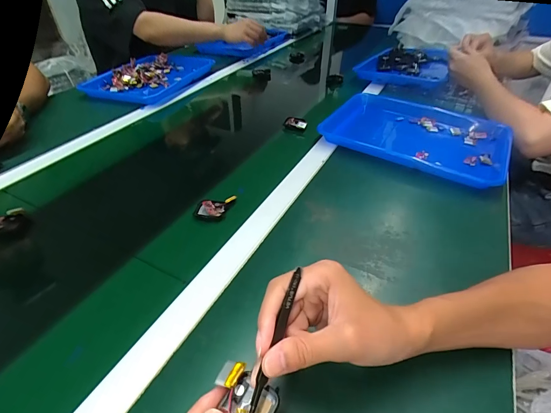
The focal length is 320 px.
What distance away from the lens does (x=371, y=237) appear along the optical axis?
44.1 cm

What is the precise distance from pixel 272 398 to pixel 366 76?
0.872 m

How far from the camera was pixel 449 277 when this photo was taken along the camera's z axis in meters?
0.399

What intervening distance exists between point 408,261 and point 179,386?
0.300 metres

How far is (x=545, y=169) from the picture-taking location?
2.553ft

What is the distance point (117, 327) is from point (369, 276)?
0.299 m

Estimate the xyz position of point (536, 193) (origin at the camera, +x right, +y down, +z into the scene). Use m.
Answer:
(0.624, -0.032, 0.762)

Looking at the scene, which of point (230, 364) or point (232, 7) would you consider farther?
point (232, 7)

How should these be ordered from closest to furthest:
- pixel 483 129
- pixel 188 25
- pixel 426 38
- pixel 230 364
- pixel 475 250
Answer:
pixel 230 364 → pixel 475 250 → pixel 483 129 → pixel 188 25 → pixel 426 38

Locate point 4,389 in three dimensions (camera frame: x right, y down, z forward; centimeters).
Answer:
(-25.3, 17.1, 29.7)

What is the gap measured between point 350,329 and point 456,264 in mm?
259

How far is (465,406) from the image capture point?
0.929 ft

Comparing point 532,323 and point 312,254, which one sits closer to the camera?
point 532,323

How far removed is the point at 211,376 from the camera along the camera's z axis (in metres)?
0.300

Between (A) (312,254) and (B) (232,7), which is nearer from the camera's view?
(A) (312,254)

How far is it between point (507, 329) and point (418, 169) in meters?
0.321

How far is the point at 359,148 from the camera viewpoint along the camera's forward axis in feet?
1.945

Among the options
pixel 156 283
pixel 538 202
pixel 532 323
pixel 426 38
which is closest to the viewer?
pixel 532 323

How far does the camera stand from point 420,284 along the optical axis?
1.285ft

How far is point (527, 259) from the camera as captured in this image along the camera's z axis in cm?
88.2

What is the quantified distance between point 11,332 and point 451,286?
3.899 ft

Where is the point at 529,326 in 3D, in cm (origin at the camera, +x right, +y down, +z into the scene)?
(23.8, 11.3, 29.8)

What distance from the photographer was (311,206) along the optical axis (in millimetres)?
490
